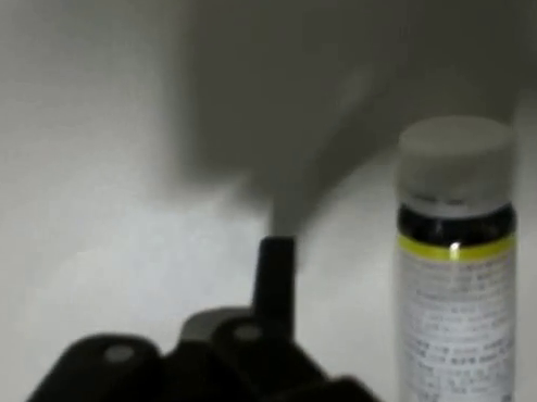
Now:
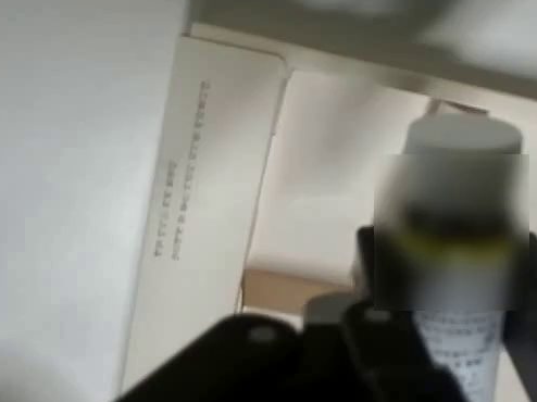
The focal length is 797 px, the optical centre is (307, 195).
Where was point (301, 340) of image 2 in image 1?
on the gripper
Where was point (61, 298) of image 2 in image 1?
out of view
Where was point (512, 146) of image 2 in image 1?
moved
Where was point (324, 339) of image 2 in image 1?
on the gripper
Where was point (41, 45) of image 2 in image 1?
out of view
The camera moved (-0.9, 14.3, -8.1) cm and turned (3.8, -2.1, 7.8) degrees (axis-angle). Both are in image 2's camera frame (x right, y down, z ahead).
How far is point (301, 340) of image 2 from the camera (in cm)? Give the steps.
Same point in image 1: it moves with the camera, so can't triangulate
Estimated depth ~ 12.5 cm
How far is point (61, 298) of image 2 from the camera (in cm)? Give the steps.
Same point in image 1: out of view, so can't triangulate
Estimated depth ~ 30.3 cm
